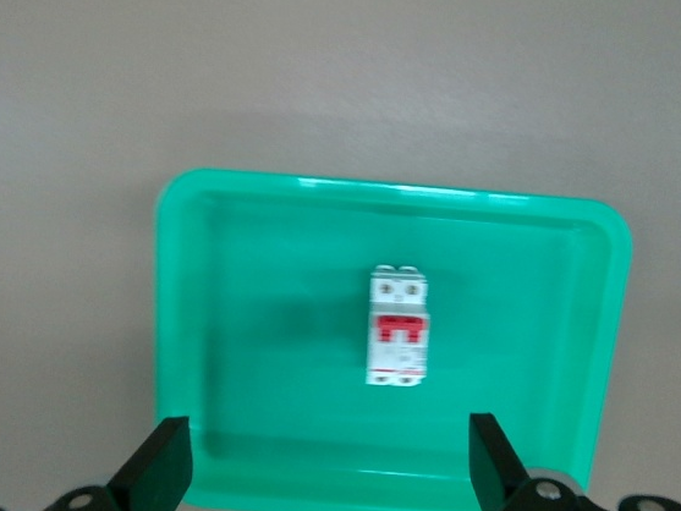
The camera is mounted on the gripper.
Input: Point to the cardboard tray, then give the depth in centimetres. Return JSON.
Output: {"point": null, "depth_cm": null}
Input: Give me the depth of the green tray at (186, 323). [centimetres] Return JSON.
Output: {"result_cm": 36.4}
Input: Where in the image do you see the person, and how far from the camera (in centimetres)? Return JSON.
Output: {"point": null, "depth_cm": null}
Input: What distance separates pixel (98, 221) from the camera? [centimetres] Return JSON.
Output: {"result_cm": 37.0}
Input: Where in the image do you see the breaker, and how far from the camera (in centimetres)? Return JSON.
Output: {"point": [397, 328], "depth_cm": 30.1}
